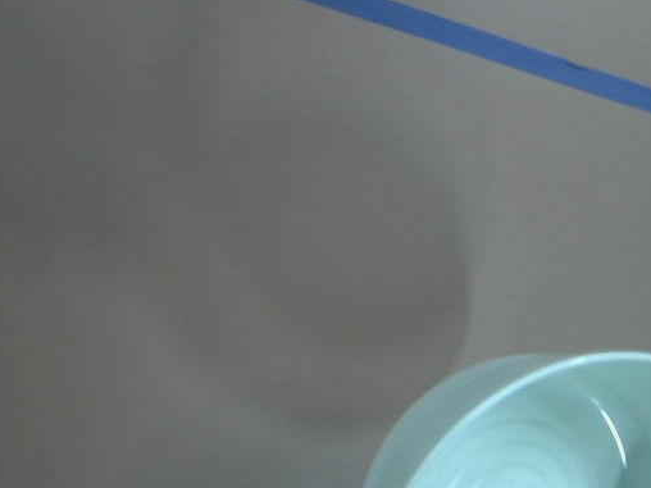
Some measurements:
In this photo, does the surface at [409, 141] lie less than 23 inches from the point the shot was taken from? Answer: Yes
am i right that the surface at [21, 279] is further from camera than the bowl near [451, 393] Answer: Yes
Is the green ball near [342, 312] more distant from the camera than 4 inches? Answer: I can't tell, because I don't see any green ball.
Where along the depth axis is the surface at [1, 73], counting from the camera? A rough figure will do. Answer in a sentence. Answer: In camera coordinates, the surface at [1, 73] has a depth of 8 inches.
